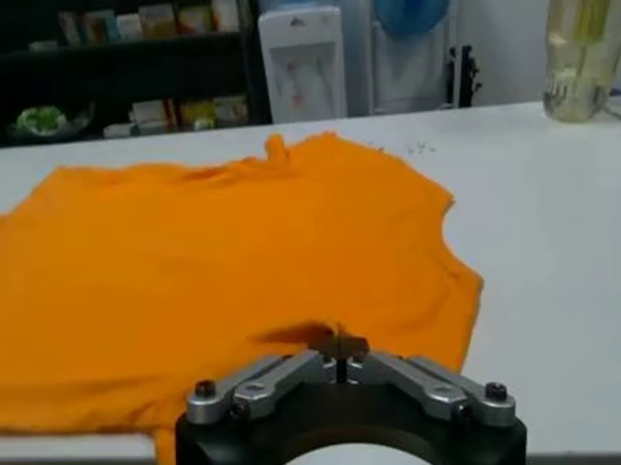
(1) What's the depth to the fabric at (176, 259)?
Solution: Looks like 43 cm.
(2) In this picture, how far from the camera is the point at (496, 82)?
Solution: Depth: 197 cm.
(3) I wonder if the point at (48, 424) is further away from the camera than the point at (529, 308).
Solution: no
(4) At what distance from the camera does the point at (581, 52) appear?
Solution: Somewhere near 58 cm.
(5) Which would the camera see as farther away: the point at (130, 393) or the point at (451, 141)?
Solution: The point at (451, 141) is deeper.
(6) In this image, is the point at (18, 391) over 20 cm away from the camera?
Solution: yes
